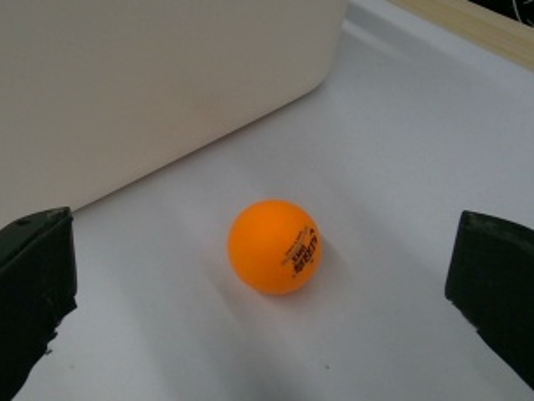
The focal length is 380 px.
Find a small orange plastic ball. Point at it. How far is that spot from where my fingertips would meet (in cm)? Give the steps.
Where the fingertips would meet: pixel (251, 212), depth ≈ 11.2 cm
Small orange plastic ball: pixel (275, 246), depth ≈ 14.8 cm
Forward = object depth − fingertip depth = 14.8 − 11.2 = 3.6 cm
Right of the fingertips ≈ 1.2 cm
Down from the fingertips ≈ 1.5 cm
Total distance = √(forward² + right² + down²) = √(3.6² + 1.2² + 1.5²) = 4.1 cm
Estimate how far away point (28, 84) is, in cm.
14.0
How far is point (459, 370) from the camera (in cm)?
14.9
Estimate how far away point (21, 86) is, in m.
0.139
